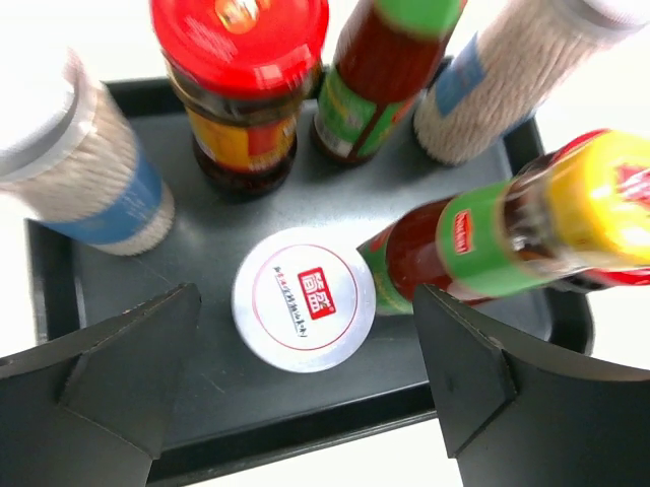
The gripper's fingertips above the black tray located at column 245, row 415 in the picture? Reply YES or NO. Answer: YES
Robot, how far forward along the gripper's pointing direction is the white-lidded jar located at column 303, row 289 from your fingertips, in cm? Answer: 1.1 centimetres
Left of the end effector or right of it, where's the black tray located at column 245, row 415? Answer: Left
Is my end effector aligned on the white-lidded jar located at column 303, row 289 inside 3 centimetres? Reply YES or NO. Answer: YES
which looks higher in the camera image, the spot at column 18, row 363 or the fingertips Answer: The fingertips
